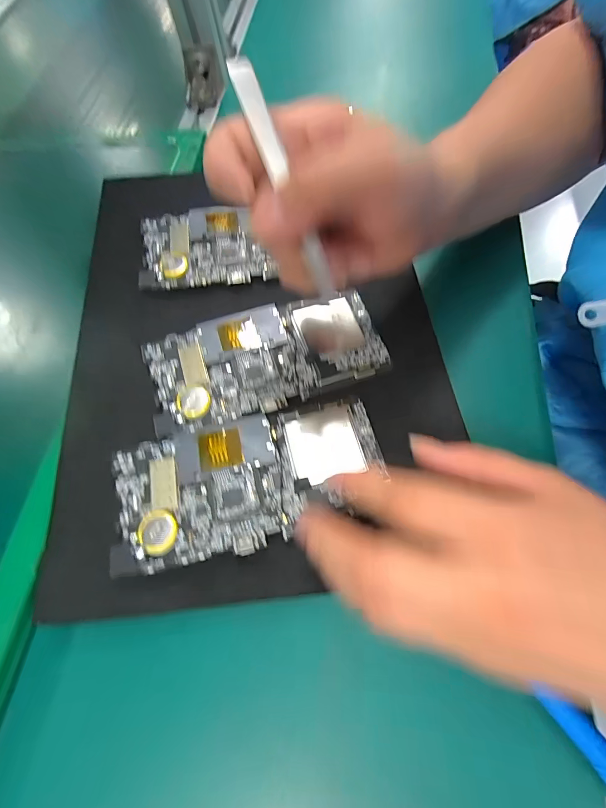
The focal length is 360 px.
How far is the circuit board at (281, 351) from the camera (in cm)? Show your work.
Opposite edges: (154, 391), (374, 329)
Actual size ≈ 15.3 cm
Apparent size = √((374 - 154)² + (391 - 329)²) = 229 px
Distance = focal length × actual size / apparent size = 360 × 15.3 / 229 = 24.1 cm
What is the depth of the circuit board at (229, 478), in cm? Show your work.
Opposite edges: (118, 519), (383, 455)
Actual size ≈ 16.0 cm
Apparent size = √((383 - 118)² + (519 - 455)²) = 273 px
Distance = focal length × actual size / apparent size = 360 × 16.0 / 273 = 21.1 cm
